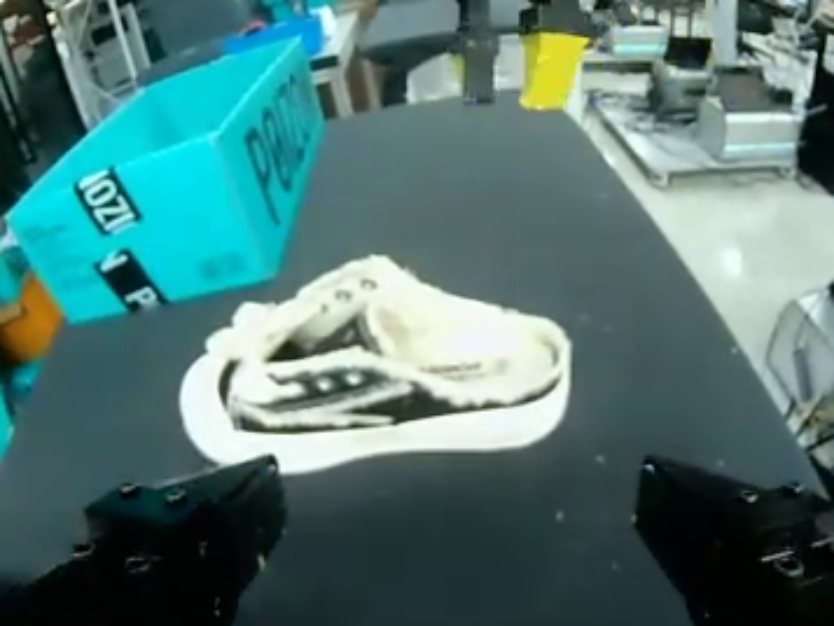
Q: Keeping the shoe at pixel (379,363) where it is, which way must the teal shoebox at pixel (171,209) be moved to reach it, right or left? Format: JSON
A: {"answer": "right"}
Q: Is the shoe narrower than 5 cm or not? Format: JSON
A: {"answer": false}
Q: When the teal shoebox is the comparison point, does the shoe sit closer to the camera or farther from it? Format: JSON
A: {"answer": "closer"}
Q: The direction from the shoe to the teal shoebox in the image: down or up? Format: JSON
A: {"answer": "up"}
